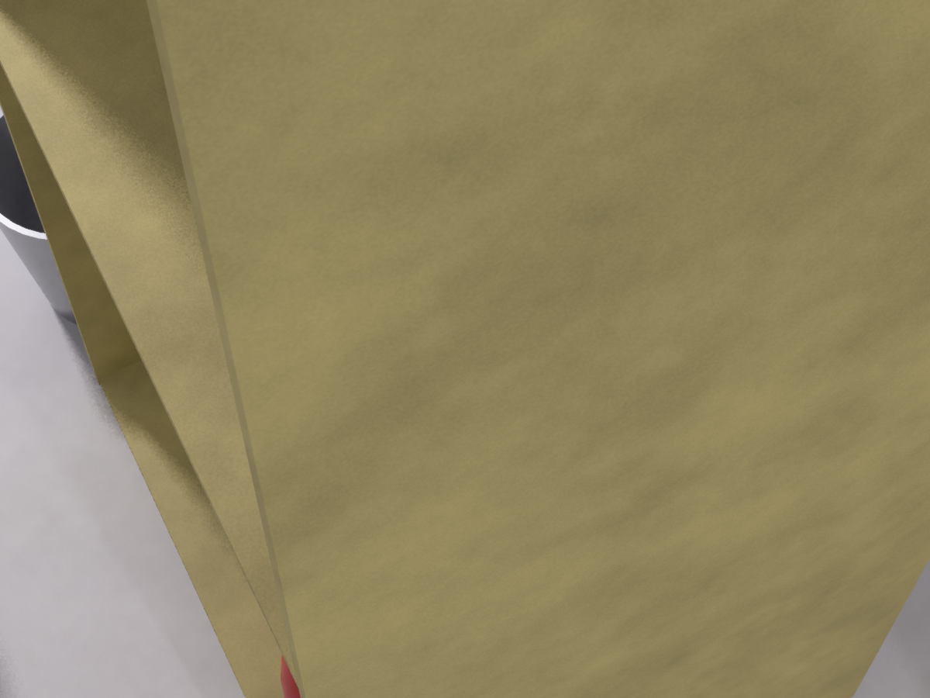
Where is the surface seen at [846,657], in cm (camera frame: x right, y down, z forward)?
(16.1, 13.0, 82.7)

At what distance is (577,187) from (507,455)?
0.111 meters

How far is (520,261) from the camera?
15.55 inches

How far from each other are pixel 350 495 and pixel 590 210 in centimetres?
10.0

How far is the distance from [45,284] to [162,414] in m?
0.085

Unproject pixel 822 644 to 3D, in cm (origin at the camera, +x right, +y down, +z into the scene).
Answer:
(14.4, 11.9, 78.8)

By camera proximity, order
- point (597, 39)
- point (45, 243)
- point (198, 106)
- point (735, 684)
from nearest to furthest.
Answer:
point (198, 106)
point (597, 39)
point (735, 684)
point (45, 243)

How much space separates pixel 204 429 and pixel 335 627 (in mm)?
108

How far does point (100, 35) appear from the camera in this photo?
0.673 metres

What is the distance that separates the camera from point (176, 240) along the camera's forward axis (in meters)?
0.634

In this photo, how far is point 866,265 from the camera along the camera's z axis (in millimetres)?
482

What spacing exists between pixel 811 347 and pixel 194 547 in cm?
47.9

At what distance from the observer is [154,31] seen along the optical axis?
292 mm

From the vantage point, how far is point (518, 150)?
0.359 metres

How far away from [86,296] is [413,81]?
23.73 inches

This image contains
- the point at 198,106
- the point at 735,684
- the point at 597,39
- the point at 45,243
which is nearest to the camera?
the point at 198,106

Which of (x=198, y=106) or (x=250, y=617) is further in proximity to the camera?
(x=250, y=617)

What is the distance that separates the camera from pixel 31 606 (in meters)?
0.918

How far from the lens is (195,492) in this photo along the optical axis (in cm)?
94.0

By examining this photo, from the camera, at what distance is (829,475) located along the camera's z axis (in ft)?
1.995

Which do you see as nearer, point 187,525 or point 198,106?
point 198,106

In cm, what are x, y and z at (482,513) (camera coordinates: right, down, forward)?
(0.4, 4.2, 49.8)

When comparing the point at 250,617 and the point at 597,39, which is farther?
the point at 250,617
